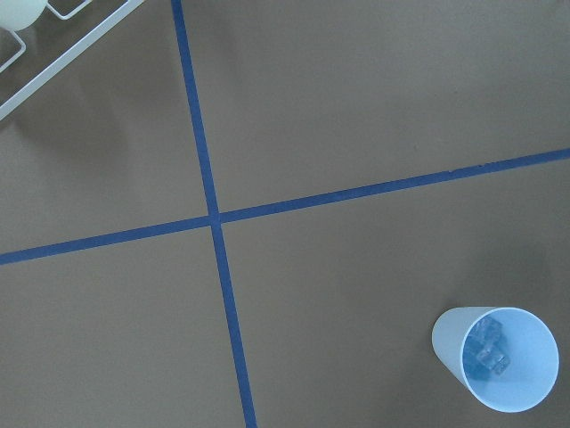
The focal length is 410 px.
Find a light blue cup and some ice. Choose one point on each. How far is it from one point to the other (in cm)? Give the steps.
Light blue cup: pixel (450, 349), depth ≈ 34.0 cm
Ice: pixel (489, 350), depth ≈ 37.1 cm
Difference across the image ≈ 4.9 cm
Depth difference = 37.1 − 34.0 = 3.1 cm
Straight-line distance = √(difference across the image² + depth difference²) = √(4.9² + 3.1²) = 5.8 cm
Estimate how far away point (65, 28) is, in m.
0.402
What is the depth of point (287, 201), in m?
0.399
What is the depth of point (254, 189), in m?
0.399
